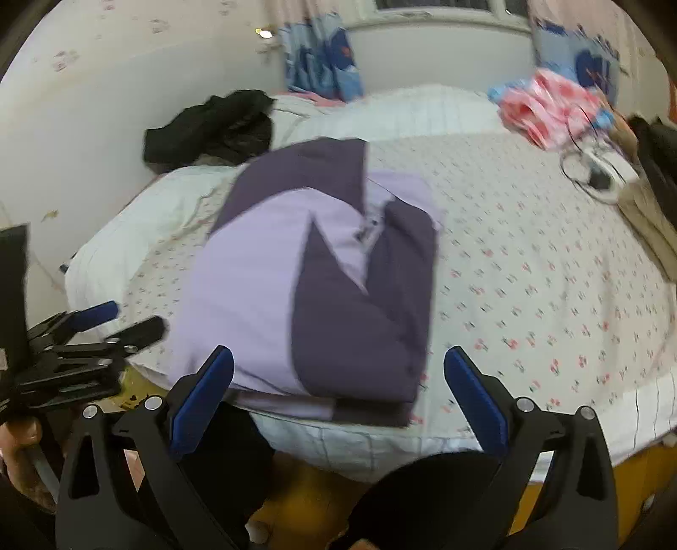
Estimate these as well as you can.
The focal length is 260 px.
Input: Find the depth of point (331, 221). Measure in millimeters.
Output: Looking through the camera, point (331, 221) is about 235 millimeters away.
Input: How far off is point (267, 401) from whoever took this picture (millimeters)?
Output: From the lens, point (267, 401) is about 233 millimeters away.
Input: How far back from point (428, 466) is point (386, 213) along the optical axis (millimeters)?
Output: The distance from the camera to point (386, 213) exceeds that to point (428, 466) by 98 millimeters.
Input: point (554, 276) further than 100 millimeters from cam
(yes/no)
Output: yes
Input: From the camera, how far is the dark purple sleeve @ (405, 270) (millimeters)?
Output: The range from the camera to the dark purple sleeve @ (405, 270) is 226 millimeters.
